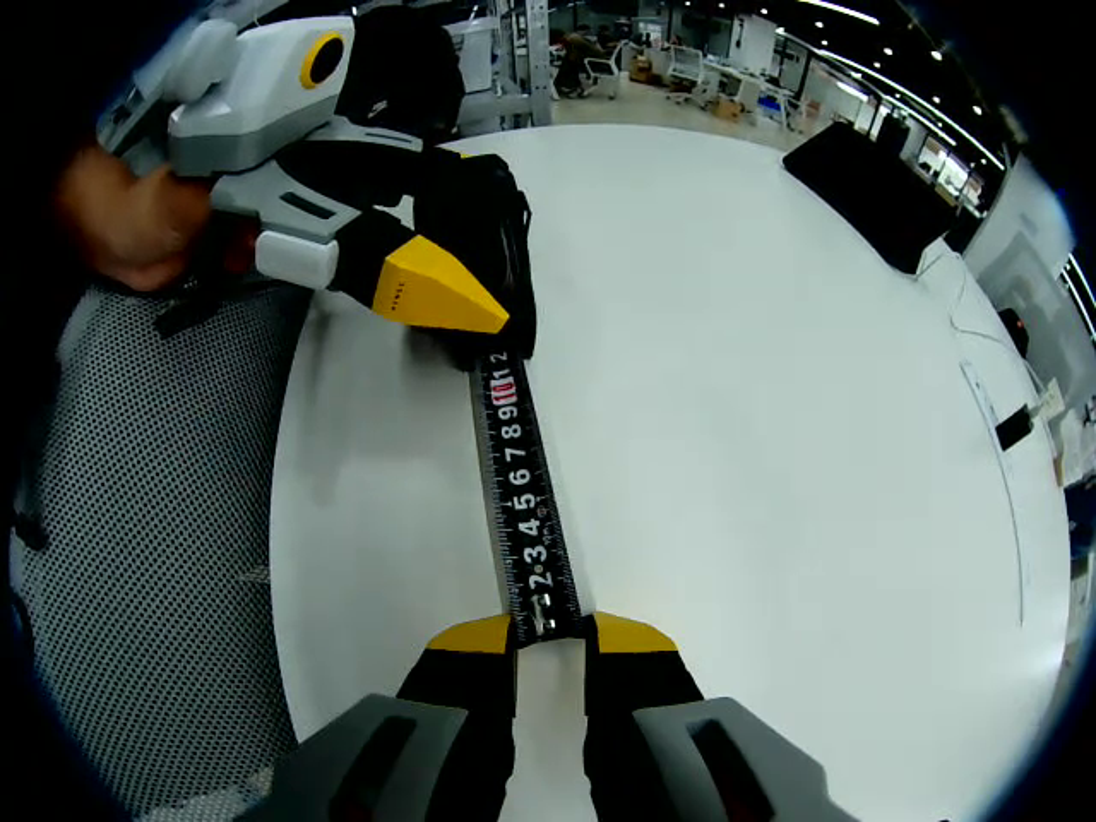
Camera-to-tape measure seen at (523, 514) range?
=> 12.0 cm
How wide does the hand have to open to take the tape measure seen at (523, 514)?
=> 2.3 cm
